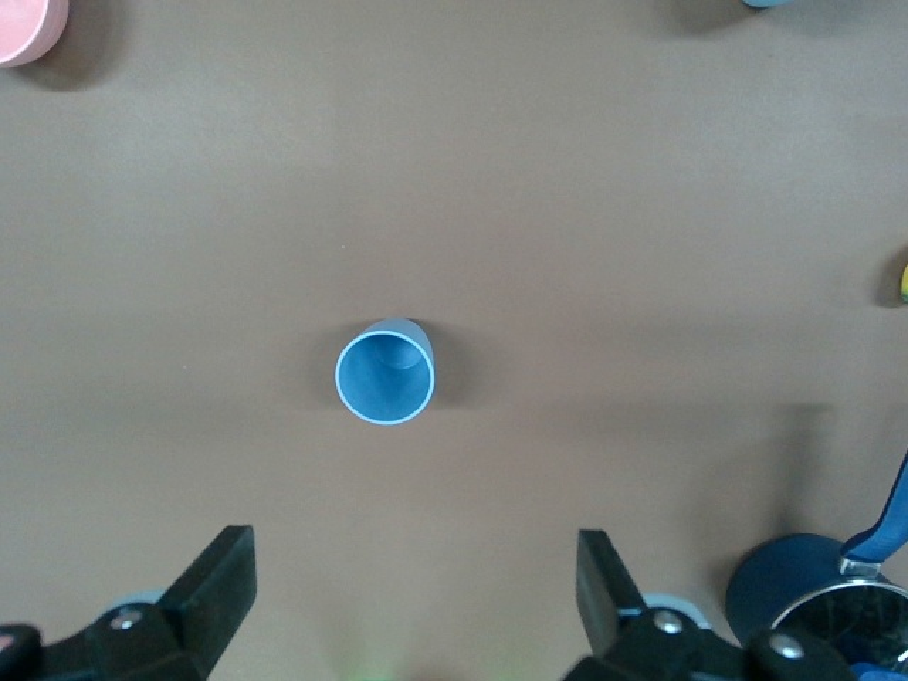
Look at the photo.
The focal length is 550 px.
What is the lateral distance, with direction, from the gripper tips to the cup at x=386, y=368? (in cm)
5.4 cm to the left

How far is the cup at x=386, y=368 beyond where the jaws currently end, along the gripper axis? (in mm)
approximately 372 mm

